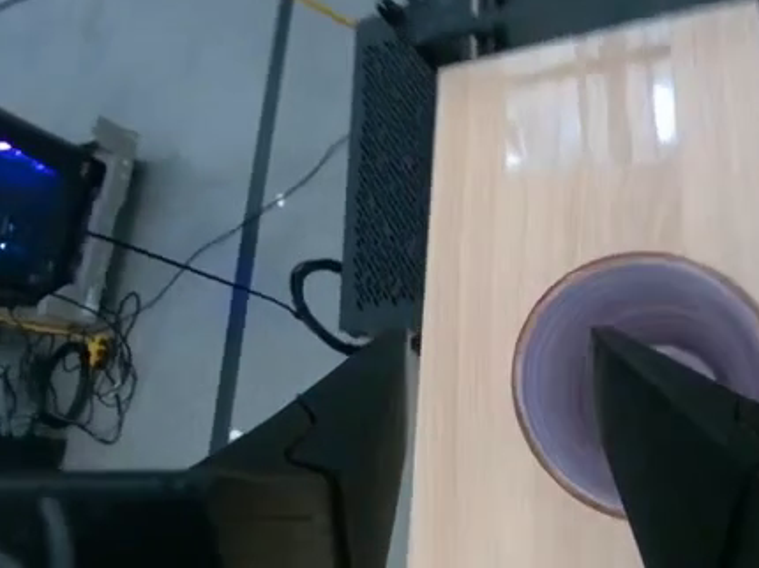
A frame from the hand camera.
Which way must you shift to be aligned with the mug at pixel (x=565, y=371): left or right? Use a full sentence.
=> The lateral correction needed for the mug at pixel (x=565, y=371) is to the right.
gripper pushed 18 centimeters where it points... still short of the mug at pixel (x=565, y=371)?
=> No.
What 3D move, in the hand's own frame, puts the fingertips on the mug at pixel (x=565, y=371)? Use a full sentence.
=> Using the gripper's own axes, the move from the fingertips to the mug at pixel (x=565, y=371) is 3.2 centimeters to the right, 5.5 centimeters down and 8.5 centimeters forward.
